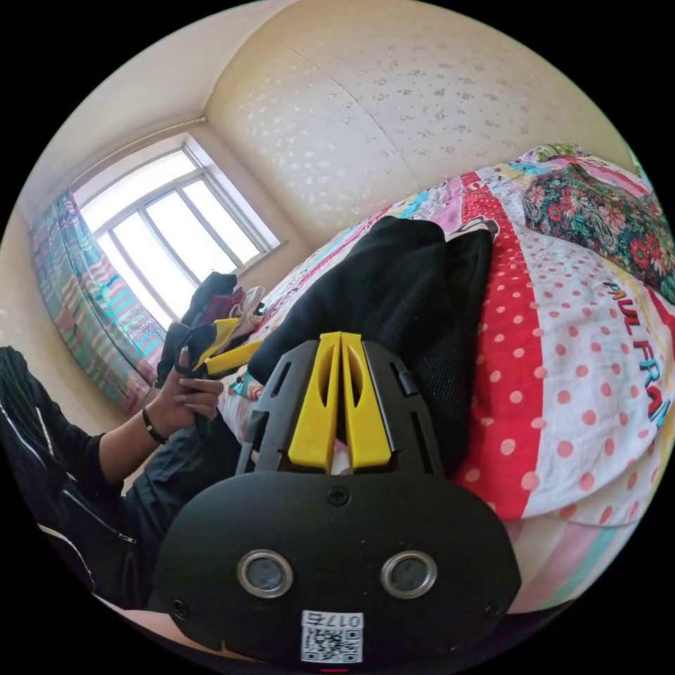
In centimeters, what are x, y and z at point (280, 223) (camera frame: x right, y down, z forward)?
(-65.7, -136.0, 190.8)

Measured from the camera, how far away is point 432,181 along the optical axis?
3.443ft

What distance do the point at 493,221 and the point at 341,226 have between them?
1.82 meters

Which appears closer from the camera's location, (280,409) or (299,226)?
(280,409)

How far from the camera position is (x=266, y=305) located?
1.09 m

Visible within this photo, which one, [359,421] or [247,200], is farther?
[247,200]

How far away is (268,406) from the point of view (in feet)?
0.24

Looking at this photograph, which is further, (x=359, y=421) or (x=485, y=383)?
(x=485, y=383)

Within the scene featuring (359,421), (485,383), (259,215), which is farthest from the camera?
(259,215)

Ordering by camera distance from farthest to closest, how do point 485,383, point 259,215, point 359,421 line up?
point 259,215 > point 485,383 > point 359,421

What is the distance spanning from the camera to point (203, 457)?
1.189 feet

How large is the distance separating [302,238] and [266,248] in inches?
17.36

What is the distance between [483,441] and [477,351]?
2.61 inches

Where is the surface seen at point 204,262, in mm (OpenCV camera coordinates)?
(-1345, -820, 1598)

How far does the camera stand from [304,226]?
6.445 feet

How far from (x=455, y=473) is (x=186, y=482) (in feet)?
1.70

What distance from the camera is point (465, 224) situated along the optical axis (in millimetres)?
325

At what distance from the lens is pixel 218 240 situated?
1652 millimetres

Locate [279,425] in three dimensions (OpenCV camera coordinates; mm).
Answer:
(-22, 30, 68)

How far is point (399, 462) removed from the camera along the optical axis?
0.06 metres

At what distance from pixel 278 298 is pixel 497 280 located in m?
0.91

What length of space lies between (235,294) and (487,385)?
986mm

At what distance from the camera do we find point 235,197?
64.42 inches
